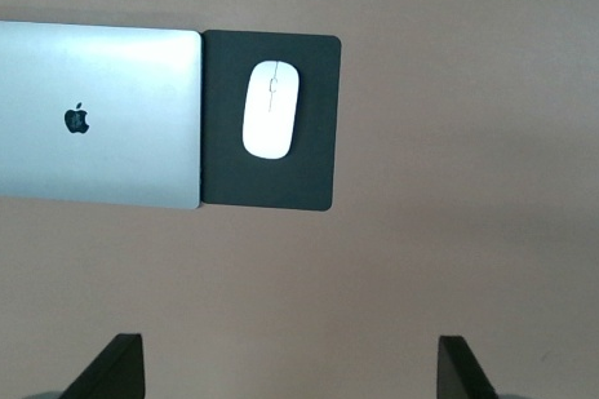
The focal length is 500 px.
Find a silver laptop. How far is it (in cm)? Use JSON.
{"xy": [75, 114], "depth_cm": 59.5}
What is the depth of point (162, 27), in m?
0.58
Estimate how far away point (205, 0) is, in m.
0.57
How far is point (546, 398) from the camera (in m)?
0.65
